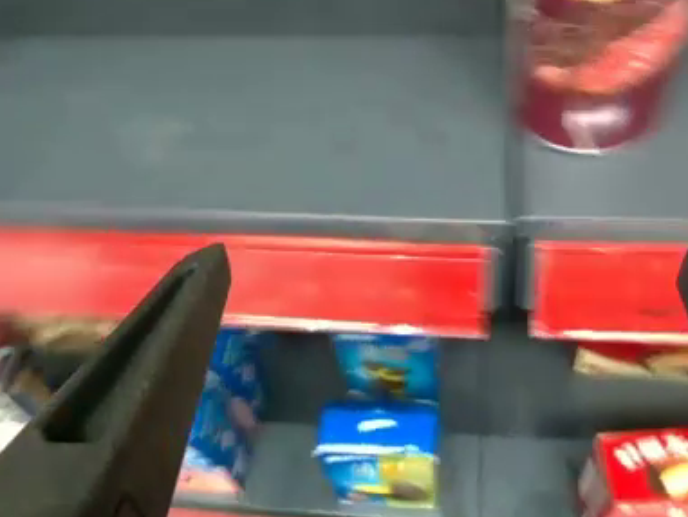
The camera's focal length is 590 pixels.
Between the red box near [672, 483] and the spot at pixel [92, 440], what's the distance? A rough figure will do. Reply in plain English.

Somewhere around 465mm.

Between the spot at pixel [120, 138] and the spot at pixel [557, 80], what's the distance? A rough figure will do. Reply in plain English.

Somewhere around 200mm.

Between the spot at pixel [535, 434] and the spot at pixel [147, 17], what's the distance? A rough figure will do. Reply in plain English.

Somewhere around 486mm.

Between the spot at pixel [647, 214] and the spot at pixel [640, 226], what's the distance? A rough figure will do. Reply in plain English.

Somewhere around 7mm.

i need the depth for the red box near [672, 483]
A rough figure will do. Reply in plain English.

418mm from the camera.

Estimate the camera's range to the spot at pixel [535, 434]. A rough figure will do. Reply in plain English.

The spot at pixel [535, 434] sits about 570mm away.

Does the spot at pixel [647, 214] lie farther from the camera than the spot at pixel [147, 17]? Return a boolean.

False

